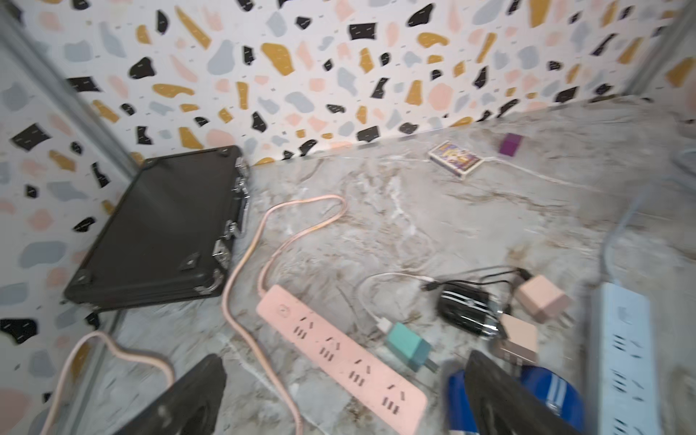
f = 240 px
Question: What translation of the gripper, in its own frame, lands the fingertips on the white power strip @ [622, 385]? Roughly is fine.
Answer: Right by 280mm / down by 156mm / forward by 88mm

Question: how far sideways is the pink power strip @ [363, 375] from the tool tip
Roughly is fine.
Answer: Right by 22mm

Question: If I wanted my jaws lined up with the connector @ [407, 345], how far would I slide sideways? Roughly is fine.
Answer: Right by 71mm

Question: how much further does the gripper need to advance to be level with the connector @ [407, 345]
Roughly is fine.
Answer: 125mm

